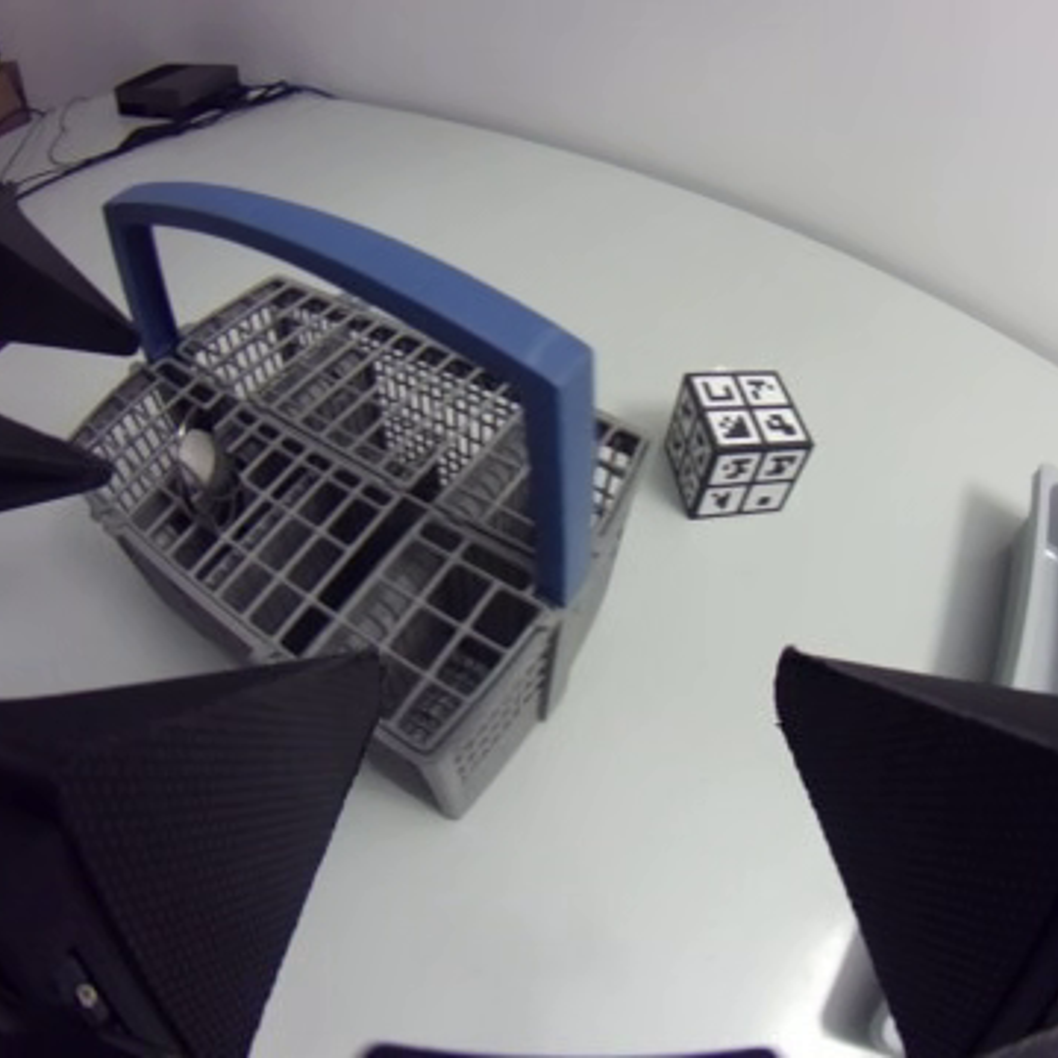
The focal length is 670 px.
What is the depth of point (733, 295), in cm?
53.1
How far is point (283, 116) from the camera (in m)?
0.740
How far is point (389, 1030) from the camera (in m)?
0.203
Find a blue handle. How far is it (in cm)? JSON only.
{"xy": [468, 318], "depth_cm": 14.6}
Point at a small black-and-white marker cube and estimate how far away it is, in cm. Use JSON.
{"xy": [742, 442], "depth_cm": 34.3}
